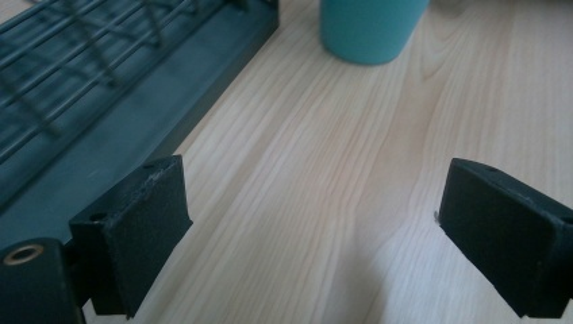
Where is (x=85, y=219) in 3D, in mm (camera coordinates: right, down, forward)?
(-40, 11, 58)

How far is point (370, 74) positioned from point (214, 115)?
0.102m

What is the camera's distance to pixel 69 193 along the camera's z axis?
124 mm

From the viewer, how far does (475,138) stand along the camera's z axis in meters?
0.163

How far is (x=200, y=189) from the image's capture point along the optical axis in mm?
143

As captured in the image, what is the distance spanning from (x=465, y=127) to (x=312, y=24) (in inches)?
4.96

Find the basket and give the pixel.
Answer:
(102, 101)

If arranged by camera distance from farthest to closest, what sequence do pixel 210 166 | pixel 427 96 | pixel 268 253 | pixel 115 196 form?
pixel 427 96 → pixel 210 166 → pixel 268 253 → pixel 115 196

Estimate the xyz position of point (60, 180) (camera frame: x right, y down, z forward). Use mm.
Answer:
(-99, 8, 127)

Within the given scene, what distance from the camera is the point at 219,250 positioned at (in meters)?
0.128

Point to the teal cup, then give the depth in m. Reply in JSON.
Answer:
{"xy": [370, 27], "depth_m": 0.167}

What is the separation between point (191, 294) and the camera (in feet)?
0.388

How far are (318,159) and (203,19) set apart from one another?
117 mm

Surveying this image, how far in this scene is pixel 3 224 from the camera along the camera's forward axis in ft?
0.380

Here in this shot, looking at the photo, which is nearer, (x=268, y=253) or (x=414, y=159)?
(x=268, y=253)

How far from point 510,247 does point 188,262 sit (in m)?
0.113

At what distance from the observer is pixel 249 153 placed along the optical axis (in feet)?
0.507

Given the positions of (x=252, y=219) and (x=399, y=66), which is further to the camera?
(x=399, y=66)

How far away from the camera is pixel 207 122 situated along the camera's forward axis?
0.541 feet
